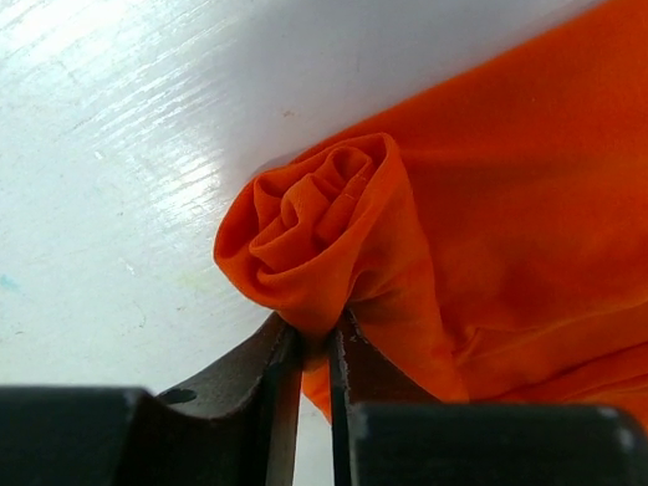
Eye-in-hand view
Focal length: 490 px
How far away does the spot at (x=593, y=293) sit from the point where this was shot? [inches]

Approximately 6.2 inches

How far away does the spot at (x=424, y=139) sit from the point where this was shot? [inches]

Approximately 5.1 inches

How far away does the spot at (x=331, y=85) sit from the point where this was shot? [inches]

Approximately 4.8 inches

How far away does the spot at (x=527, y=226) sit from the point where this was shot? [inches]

Approximately 5.7 inches

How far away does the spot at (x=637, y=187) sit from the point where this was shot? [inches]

Approximately 5.5 inches

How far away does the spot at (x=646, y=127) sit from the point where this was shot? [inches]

Approximately 5.1 inches

